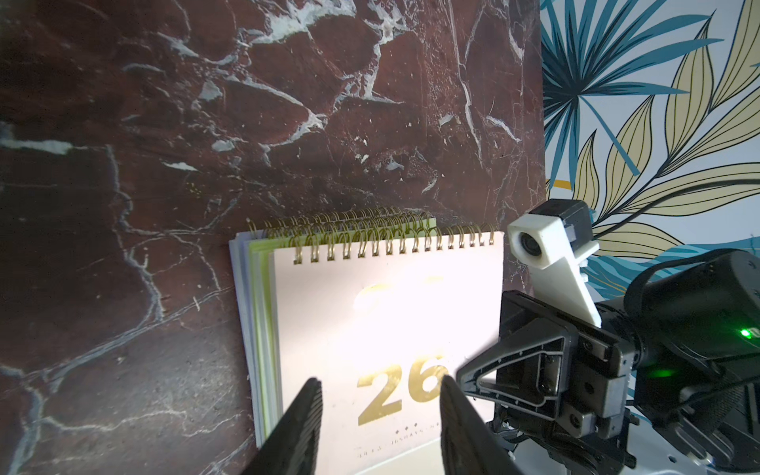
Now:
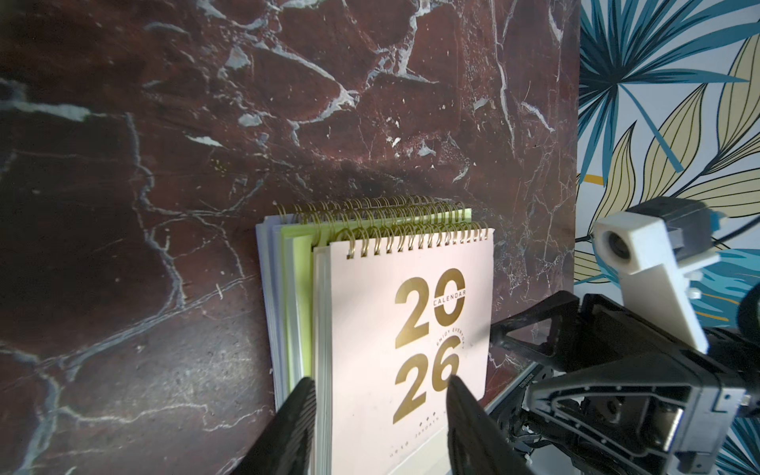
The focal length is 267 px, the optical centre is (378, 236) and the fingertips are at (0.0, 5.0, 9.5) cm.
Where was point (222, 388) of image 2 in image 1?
[201, 394]
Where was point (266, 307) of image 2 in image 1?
[241, 316]
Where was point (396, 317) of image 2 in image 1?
[355, 318]
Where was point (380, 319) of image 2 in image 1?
[337, 320]
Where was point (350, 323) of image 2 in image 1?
[304, 324]
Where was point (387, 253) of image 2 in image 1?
[347, 261]
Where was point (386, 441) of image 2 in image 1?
[351, 441]
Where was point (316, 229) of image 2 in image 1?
[282, 243]
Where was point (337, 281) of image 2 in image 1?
[287, 286]
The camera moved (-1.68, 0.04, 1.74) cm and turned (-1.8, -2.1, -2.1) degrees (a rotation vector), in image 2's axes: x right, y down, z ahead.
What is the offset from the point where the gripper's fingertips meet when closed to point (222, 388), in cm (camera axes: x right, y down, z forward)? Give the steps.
Match in image 1: (201, 394)
Lens distortion: small
With the camera's turn undone = (201, 394) rotated by (1.8, 2.1, 2.1) degrees = (212, 373)
Parallax in y = 373 − 388 = -15 px
Pixels from centre = 373 − 236 = 137 px
Depth = (focal length × move down − pixels from centre × move ahead) ÷ parallax = (267 × 0.04 − 137 × 1.74) ÷ (-15) = (10.68 − 238.38) ÷ (-15) = -227.7 ÷ (-15) = 15.2 cm
Right of the camera ≈ -9.0 cm
Down from the camera ≈ 8.2 cm
Offset = (right, down, depth) − fingertips = (-9.0, 8.2, 15.2) − (0.0, 5.0, 9.5) = (-9.0, 3.2, 5.7) cm
Would the fingertips close on that exact spot? no
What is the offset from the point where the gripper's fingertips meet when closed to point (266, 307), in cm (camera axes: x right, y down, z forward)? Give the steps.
Match in image 1: (241, 316)
Lens distortion: small
With the camera's turn undone = (241, 316) rotated by (1.8, 2.1, 2.1) degrees = (252, 301)
Parallax in x = 252 − 266 = -14 px
Pixels from centre = 252 − 378 = -126 px
Depth = (focal length × move right − pixels from centre × move ahead) ÷ parallax = (267 × (-1.68) − (-126) × 1.74) ÷ (-14) = (-448.56 − (-219.24)) ÷ (-14) = -229.32 ÷ (-14) = 16.4 cm
Right of the camera ≈ -6.9 cm
Down from the camera ≈ 4.1 cm
Offset = (right, down, depth) − fingertips = (-6.9, 4.1, 16.4) − (0.0, 5.0, 9.5) = (-6.9, -0.9, 6.9) cm
Would the fingertips close on that exact spot? no
